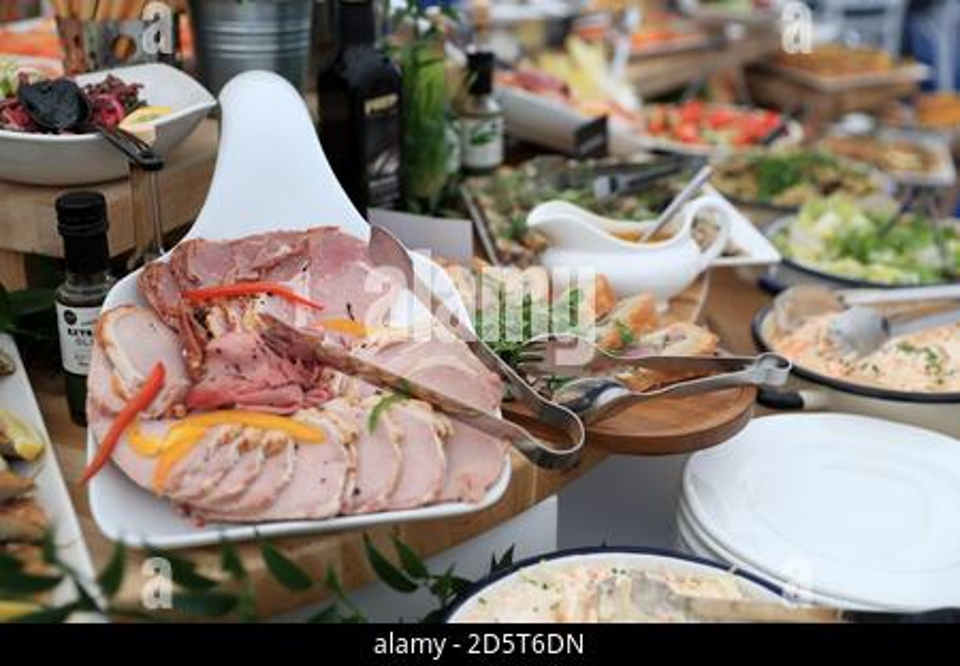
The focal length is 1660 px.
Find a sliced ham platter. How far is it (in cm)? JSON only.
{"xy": [284, 398], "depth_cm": 111.8}
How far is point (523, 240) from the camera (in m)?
1.57
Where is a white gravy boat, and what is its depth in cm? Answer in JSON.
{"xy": [630, 257], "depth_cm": 146.6}
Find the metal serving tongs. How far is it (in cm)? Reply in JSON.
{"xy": [617, 393], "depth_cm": 122.5}
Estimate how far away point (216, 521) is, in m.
1.05
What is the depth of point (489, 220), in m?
1.63
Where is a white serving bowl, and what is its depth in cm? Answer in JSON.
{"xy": [621, 560], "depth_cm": 111.7}
